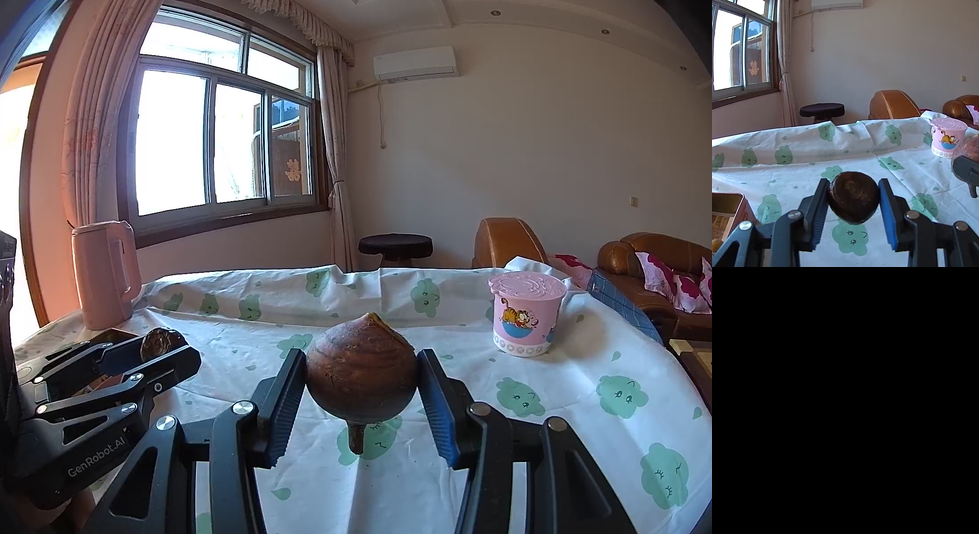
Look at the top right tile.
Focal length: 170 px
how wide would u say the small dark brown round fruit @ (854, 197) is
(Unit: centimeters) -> 3.5 cm.
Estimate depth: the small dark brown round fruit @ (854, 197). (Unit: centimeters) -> 10.1 cm.
